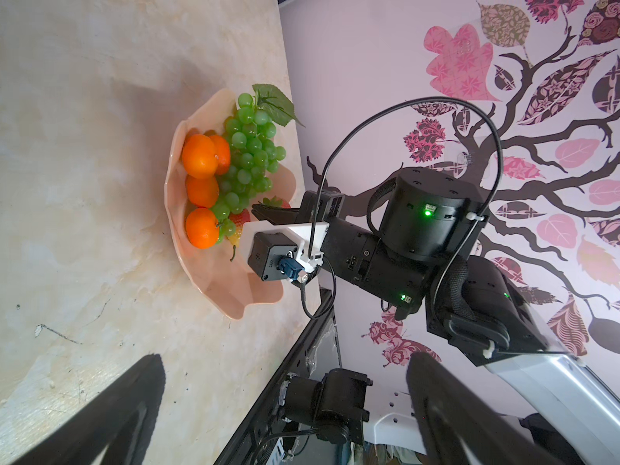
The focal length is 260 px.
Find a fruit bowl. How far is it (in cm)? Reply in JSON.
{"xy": [224, 279], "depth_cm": 32.3}
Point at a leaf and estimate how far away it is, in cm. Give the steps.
Position in the image: (562, 84)
Opposite edges: (551, 74), (574, 96)
Size in pixels = sqrt((574 - 551)**2 + (96 - 74)**2) = 32 px
Physical size ~ 5.5 cm
Distance from the camera = focal length * physical size / size in pixels = 260 * 5.5 / 32 = 44.7 cm
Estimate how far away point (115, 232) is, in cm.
23.7
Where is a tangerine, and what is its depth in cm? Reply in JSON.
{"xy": [198, 152], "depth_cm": 25.7}
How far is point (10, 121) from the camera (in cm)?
17.9
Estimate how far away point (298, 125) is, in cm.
69.9
